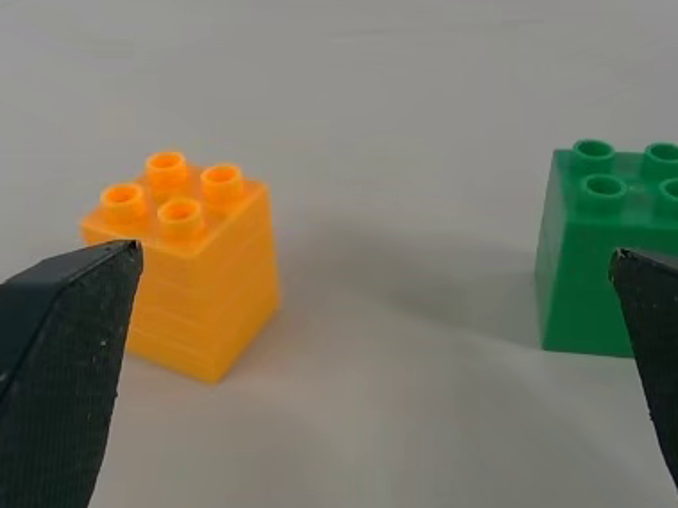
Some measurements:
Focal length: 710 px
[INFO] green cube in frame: True
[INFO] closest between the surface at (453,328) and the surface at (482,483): The surface at (482,483)
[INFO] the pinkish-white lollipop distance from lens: Not in this picture
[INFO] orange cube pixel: (186,263)
